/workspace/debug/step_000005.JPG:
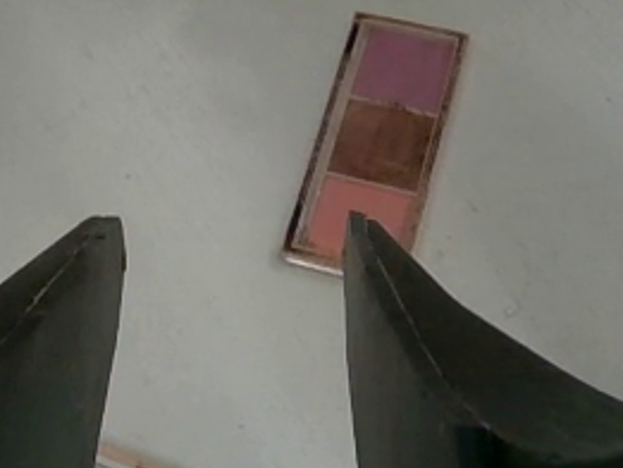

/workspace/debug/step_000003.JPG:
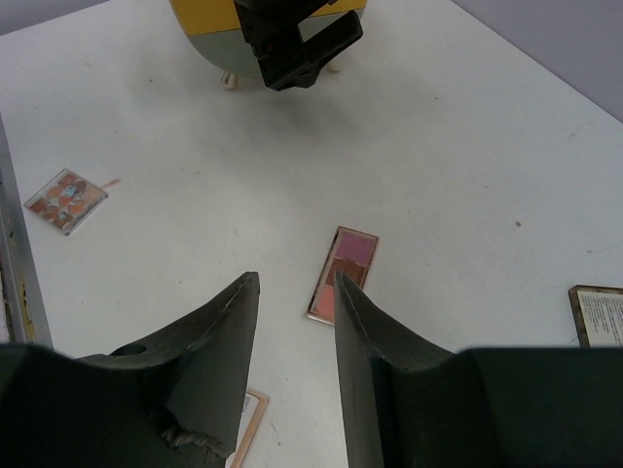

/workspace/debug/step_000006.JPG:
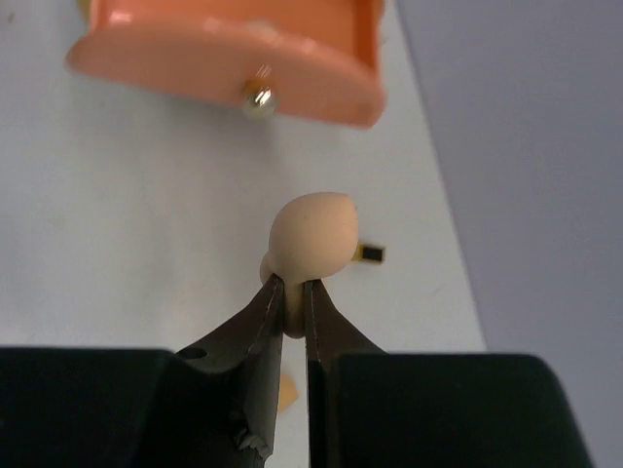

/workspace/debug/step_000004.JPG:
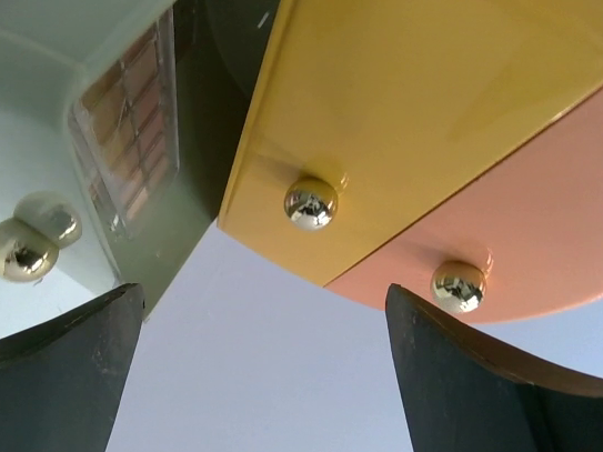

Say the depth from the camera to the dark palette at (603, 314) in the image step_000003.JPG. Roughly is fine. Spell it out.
three hundred fifty millimetres

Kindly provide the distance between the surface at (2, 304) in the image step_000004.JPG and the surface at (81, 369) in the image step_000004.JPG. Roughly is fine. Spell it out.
two hundred thirty-one millimetres

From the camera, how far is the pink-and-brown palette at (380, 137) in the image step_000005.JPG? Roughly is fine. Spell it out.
three hundred fifty-four millimetres

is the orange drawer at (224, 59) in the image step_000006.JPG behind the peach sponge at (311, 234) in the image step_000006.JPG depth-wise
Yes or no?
yes

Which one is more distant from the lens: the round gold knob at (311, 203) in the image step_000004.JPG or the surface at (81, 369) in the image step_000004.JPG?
the round gold knob at (311, 203) in the image step_000004.JPG

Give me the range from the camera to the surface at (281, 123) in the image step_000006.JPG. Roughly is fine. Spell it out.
four hundred seventy-six millimetres

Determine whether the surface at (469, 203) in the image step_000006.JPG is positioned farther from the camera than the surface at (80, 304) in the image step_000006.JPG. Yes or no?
yes

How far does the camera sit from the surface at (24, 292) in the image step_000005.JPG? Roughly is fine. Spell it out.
one hundred nine millimetres

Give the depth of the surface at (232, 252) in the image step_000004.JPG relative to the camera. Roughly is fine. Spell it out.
five hundred twelve millimetres

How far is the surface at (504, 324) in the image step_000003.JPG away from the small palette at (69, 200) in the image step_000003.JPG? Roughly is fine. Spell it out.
five hundred one millimetres

